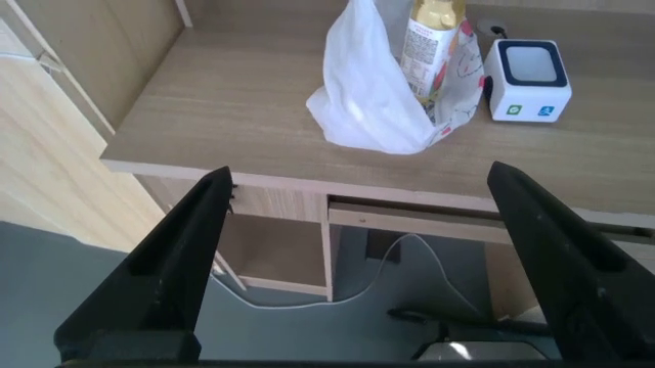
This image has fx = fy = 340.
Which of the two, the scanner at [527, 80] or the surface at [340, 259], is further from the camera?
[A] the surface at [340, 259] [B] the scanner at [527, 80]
[A] the surface at [340, 259]
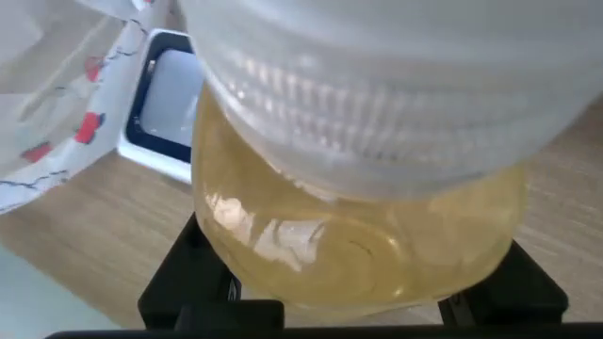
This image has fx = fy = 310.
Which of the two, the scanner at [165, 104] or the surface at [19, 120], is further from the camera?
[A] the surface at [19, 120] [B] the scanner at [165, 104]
[A] the surface at [19, 120]
